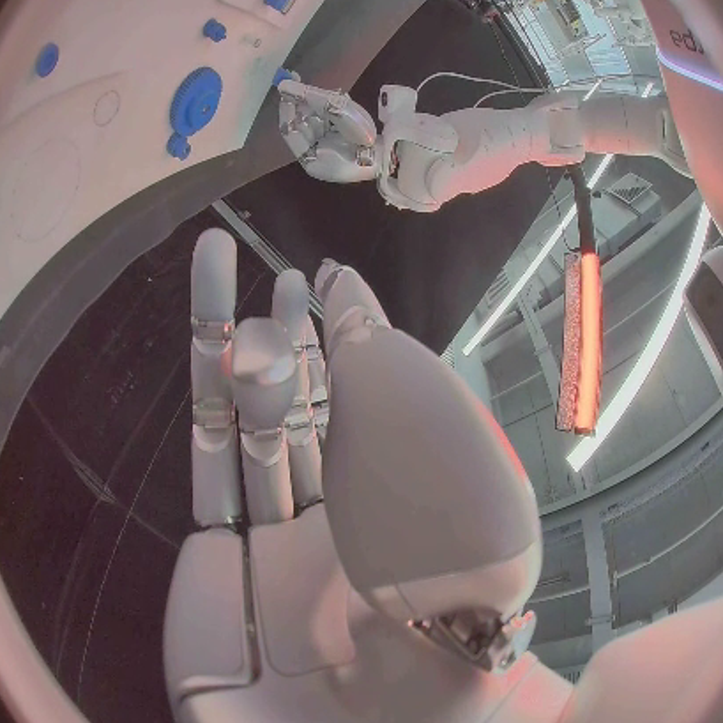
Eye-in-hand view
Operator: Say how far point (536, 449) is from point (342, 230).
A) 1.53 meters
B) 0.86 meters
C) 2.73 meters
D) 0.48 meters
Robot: C
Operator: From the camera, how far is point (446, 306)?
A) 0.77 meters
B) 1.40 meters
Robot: B
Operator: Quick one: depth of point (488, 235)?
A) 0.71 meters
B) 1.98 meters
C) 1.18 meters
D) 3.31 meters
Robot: C
